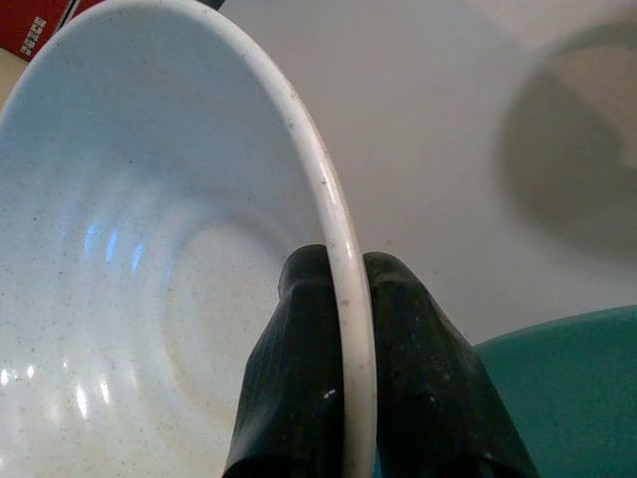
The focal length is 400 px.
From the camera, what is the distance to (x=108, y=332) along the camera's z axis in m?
0.152

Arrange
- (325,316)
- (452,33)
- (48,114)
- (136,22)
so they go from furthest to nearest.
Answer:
(452,33) → (48,114) → (136,22) → (325,316)

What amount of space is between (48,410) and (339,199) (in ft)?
0.495

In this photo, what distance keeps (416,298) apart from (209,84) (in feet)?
0.244

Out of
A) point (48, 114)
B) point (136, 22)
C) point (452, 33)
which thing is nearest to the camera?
point (136, 22)

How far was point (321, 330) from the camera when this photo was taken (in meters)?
0.063

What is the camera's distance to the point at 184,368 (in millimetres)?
144

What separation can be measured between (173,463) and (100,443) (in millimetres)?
30

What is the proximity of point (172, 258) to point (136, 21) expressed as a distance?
79 mm

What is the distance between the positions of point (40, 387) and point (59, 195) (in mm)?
72

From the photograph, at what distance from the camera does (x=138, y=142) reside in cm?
13.3

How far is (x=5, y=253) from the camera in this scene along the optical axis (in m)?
0.146

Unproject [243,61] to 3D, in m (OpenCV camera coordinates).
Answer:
(-0.014, -0.033, 0.075)

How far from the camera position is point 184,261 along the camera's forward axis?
0.475 ft

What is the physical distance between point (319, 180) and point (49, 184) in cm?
12.4

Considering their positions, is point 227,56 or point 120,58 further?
point 120,58

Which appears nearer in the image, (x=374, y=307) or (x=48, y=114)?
(x=374, y=307)

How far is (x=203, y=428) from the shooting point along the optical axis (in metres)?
0.137

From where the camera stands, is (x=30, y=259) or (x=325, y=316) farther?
(x=30, y=259)

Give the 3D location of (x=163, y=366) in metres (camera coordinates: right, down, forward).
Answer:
(-0.057, 0.048, 0.147)

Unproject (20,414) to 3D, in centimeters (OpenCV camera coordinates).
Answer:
(-10.9, 6.6, 14.7)

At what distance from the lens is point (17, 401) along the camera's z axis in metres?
0.148

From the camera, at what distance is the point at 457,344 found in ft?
0.205
